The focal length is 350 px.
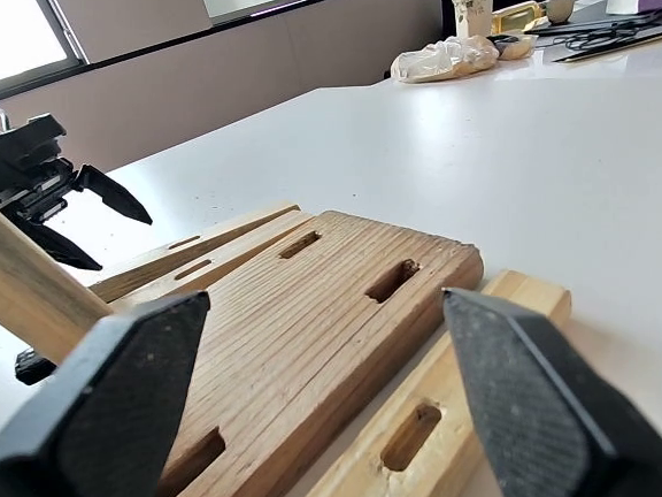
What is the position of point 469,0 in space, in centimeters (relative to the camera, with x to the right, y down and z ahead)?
(26.1, -46.3, 69.2)

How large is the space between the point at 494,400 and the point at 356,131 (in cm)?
51.1

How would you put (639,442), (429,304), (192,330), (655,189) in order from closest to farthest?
(639,442), (192,330), (429,304), (655,189)

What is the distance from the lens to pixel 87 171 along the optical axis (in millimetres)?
332

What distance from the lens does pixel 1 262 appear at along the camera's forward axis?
15.3cm

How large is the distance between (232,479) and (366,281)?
0.366 feet

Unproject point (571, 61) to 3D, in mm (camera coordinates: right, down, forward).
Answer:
(369, -285, 553)

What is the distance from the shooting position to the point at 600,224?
8.97 inches

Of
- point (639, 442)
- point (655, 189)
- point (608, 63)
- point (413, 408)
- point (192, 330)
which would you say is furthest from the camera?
point (608, 63)

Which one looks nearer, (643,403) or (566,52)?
(643,403)

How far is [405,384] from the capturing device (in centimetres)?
13.6

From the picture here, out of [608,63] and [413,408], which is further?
[608,63]

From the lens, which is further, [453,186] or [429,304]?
[453,186]

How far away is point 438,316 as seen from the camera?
181 mm

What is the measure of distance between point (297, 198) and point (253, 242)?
0.13m

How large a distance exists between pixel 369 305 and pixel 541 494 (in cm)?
12.1

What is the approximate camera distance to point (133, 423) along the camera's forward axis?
64 mm

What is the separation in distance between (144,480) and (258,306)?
0.13m

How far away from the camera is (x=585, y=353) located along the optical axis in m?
0.16

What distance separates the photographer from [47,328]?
166 millimetres

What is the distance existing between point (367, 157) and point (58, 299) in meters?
0.35

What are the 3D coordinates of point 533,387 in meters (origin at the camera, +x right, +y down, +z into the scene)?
(0.036, 0.024, 0.059)

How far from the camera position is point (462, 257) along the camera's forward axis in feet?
0.63
